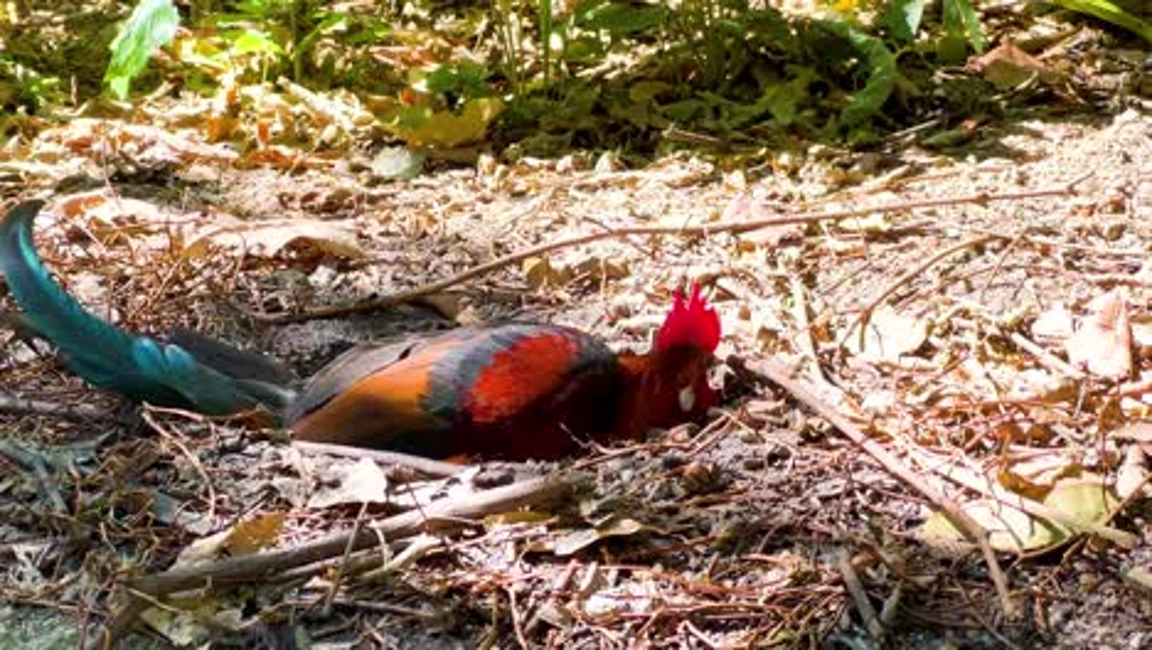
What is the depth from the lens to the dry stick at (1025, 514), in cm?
292.2
